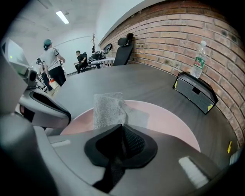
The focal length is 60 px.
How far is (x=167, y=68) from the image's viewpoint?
408 mm

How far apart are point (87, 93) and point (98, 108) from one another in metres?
0.121

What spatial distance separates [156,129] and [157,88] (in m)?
0.184

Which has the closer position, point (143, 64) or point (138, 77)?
point (138, 77)

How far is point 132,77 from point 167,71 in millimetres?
388

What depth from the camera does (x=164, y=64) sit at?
416mm

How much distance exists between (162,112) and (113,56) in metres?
1.708

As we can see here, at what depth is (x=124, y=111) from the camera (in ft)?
0.408

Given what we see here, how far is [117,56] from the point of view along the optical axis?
840 mm

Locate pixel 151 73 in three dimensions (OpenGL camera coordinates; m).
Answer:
(0.207, 0.161, -0.375)

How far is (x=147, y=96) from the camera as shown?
0.186 meters

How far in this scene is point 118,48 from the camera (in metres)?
0.840

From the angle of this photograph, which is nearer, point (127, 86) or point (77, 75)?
point (127, 86)

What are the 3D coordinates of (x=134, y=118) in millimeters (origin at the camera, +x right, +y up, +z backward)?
(27, -50, -121)

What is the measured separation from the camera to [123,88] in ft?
0.739

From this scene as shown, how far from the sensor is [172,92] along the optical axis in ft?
0.680

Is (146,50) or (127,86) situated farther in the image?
(146,50)
